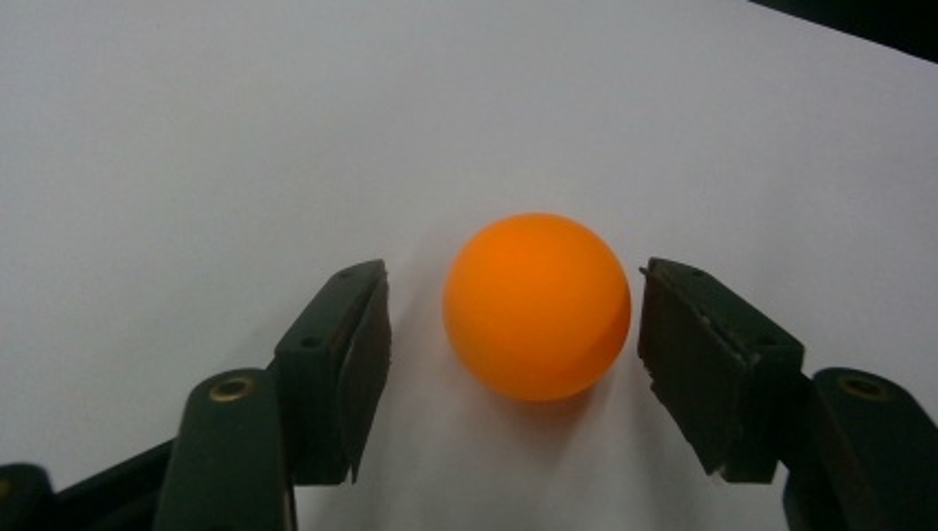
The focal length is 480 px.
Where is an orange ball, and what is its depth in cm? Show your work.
Position in the image: (536, 293)
Edges: (443, 306), (629, 306)
Apparent size = 629 - 443 = 186 px
True size: about 3.7 cm
Distance = focal length * true size / apparent size = 480 * 3.7 / 186 = 9.5 cm
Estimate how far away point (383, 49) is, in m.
0.182
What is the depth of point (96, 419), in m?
0.100
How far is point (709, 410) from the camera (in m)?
0.073
